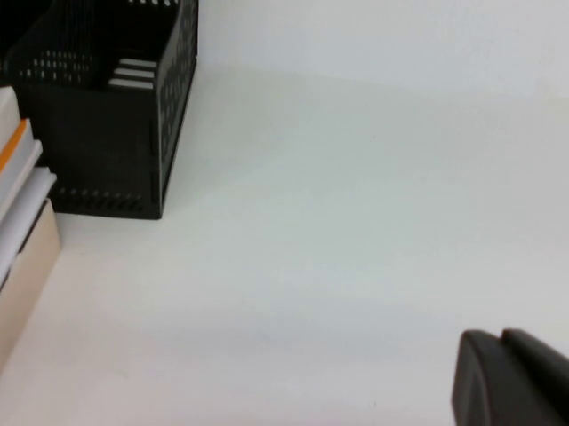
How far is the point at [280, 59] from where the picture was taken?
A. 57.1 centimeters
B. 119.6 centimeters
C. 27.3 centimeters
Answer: A
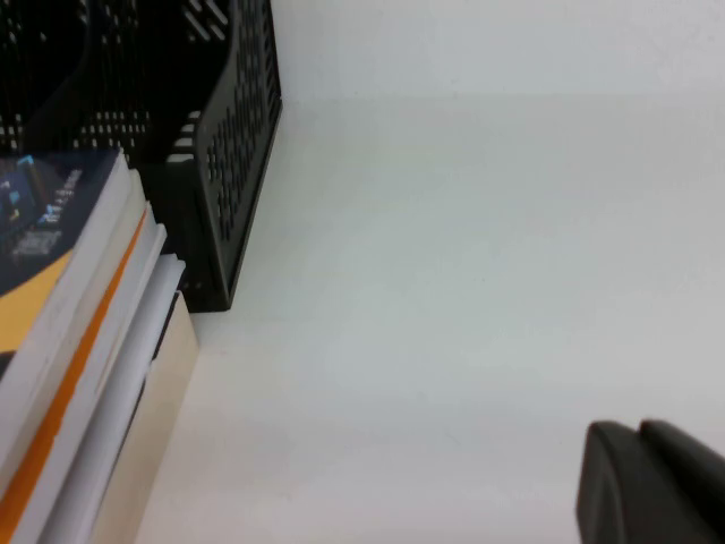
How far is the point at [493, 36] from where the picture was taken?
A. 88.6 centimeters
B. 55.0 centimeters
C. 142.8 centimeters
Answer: B
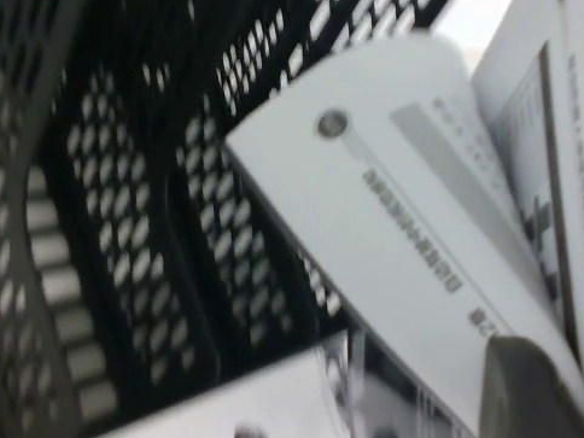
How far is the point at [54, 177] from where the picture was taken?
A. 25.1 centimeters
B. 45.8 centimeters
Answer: B
